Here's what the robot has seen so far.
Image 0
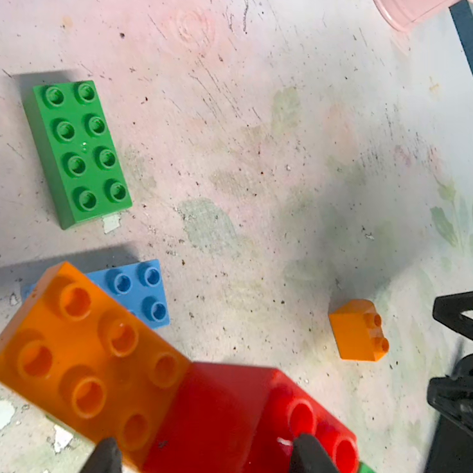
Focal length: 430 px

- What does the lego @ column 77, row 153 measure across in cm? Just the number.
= 3.5
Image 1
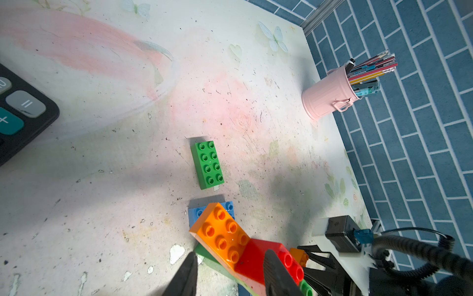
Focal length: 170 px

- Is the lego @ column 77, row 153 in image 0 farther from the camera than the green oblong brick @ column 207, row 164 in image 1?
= no
